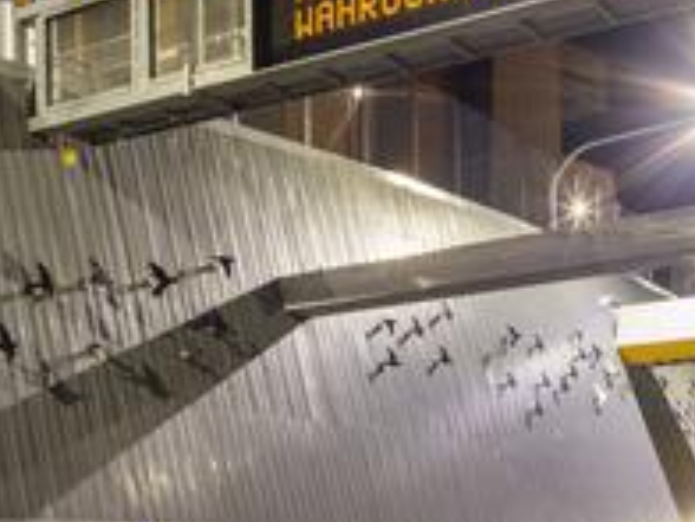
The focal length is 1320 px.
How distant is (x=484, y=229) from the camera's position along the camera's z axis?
121 ft

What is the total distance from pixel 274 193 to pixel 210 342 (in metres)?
4.23

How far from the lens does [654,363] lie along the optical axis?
47.1 metres

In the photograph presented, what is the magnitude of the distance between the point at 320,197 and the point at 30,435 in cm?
1058

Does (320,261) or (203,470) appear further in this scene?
(320,261)

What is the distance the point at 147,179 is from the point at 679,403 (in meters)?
30.8

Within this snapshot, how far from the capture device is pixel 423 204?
3352 cm

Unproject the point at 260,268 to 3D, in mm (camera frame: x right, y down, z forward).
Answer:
(-1662, 138, 26297)

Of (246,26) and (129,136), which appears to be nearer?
(246,26)

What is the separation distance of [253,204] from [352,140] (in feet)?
18.3

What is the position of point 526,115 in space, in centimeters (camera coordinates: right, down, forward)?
(606, -489, 4403)

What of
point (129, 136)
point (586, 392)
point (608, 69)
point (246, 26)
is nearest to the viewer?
point (246, 26)

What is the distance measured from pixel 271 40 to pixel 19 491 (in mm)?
8230

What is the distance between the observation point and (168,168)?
24398mm

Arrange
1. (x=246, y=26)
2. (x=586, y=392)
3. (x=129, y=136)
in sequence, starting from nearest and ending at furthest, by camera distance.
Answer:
(x=246, y=26) < (x=129, y=136) < (x=586, y=392)

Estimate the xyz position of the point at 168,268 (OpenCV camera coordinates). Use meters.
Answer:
(-3.12, 0.12, 23.78)

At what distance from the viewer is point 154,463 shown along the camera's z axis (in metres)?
22.5

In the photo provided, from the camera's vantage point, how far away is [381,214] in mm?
31226

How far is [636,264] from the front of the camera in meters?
21.7

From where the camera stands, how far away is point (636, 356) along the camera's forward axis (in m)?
45.6

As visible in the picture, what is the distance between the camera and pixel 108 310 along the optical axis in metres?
22.2

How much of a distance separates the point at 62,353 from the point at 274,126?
926 centimetres
